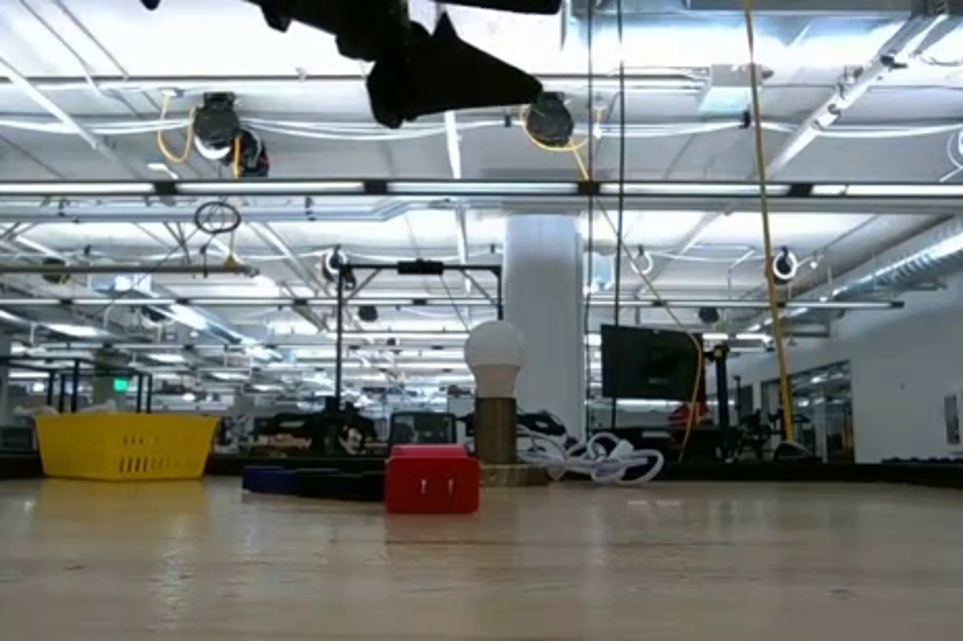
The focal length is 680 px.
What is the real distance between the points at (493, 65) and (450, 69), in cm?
2.4
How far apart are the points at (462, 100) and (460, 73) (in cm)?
1.5
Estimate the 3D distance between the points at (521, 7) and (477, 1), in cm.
2.0
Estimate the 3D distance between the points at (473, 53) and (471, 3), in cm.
8.4
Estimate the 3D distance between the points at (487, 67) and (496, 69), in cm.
0.5
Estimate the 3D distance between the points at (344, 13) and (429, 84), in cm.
6.8
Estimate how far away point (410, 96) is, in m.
0.38
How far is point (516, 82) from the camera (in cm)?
37.3
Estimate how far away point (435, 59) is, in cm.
38.1
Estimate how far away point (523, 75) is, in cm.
37.4
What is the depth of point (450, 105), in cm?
38.4
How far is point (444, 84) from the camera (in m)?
0.38
